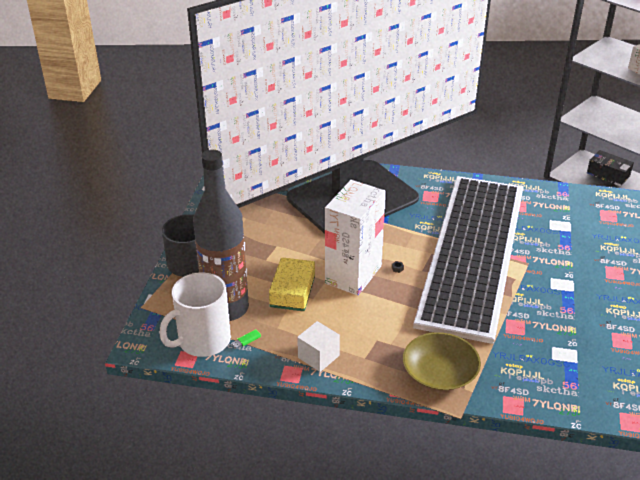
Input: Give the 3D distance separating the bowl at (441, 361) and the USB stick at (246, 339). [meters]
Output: Approx. 0.31 m
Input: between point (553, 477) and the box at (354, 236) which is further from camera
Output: Point (553, 477)
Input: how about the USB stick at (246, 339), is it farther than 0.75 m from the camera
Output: Yes
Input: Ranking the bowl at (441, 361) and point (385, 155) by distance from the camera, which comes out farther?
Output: Point (385, 155)
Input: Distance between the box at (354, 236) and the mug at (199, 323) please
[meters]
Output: Approx. 0.28 m
